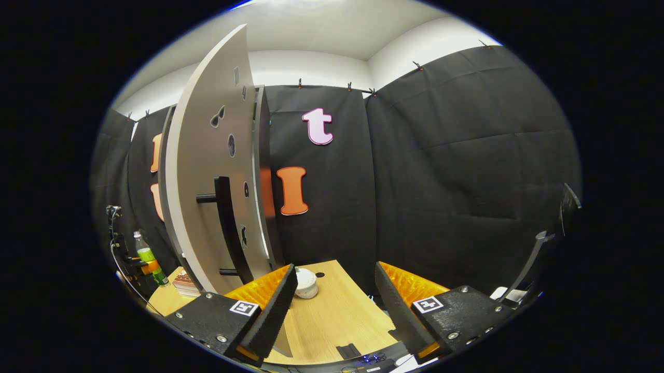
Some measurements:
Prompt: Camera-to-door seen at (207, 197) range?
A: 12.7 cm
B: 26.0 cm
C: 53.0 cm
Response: A: 12.7 cm

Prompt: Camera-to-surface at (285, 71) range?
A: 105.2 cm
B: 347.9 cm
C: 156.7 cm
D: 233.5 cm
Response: A: 105.2 cm

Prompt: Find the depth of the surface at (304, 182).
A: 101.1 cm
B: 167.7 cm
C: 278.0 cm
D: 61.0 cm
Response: A: 101.1 cm

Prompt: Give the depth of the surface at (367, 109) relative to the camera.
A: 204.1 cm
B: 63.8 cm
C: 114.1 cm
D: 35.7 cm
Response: C: 114.1 cm

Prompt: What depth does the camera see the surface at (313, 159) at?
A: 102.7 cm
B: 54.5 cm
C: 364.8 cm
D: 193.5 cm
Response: A: 102.7 cm

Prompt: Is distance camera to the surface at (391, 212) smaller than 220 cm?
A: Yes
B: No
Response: A: Yes

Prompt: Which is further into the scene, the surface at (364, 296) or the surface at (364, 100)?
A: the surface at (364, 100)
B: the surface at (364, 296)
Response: A: the surface at (364, 100)

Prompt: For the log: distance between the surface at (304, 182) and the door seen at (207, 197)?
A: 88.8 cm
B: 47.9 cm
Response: A: 88.8 cm

